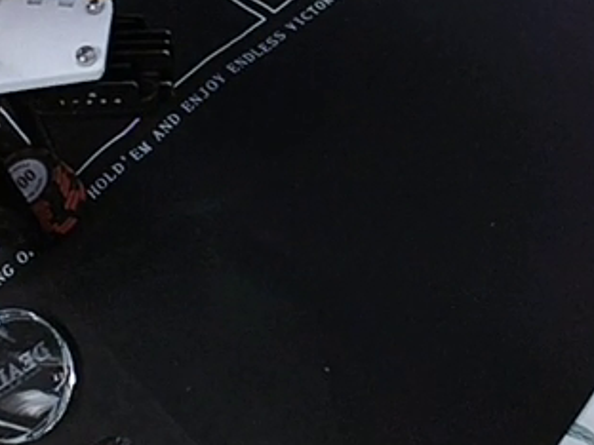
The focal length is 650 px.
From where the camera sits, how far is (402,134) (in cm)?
31.5

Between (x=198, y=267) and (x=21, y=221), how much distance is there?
8.3cm

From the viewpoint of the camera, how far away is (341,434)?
249 millimetres

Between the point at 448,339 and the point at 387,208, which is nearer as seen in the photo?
the point at 448,339

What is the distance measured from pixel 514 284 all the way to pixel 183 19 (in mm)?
240

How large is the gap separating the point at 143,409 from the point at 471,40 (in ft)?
0.833

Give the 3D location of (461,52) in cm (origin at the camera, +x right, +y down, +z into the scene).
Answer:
(8.9, -9.3, 33.7)

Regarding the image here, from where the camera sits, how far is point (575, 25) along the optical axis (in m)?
0.341

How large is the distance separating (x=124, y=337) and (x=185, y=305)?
0.031 metres

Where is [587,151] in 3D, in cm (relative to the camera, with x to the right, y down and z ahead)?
(14.5, -3.4, 30.0)

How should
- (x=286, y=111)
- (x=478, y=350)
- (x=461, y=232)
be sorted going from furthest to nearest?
(x=286, y=111) → (x=461, y=232) → (x=478, y=350)

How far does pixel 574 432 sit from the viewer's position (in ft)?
0.783

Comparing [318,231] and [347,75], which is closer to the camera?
[318,231]

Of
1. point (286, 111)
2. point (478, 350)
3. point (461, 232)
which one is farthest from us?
point (286, 111)

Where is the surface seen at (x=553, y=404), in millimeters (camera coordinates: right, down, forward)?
(102, 77, 244)

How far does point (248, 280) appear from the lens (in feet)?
0.937

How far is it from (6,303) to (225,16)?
20.2cm

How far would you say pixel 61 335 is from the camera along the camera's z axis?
11.02 inches

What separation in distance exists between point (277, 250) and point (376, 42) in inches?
5.30

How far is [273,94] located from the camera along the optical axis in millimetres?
335

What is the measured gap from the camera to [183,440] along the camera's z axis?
254 mm

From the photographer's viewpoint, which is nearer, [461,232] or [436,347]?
[436,347]

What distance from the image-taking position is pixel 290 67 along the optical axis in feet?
1.124
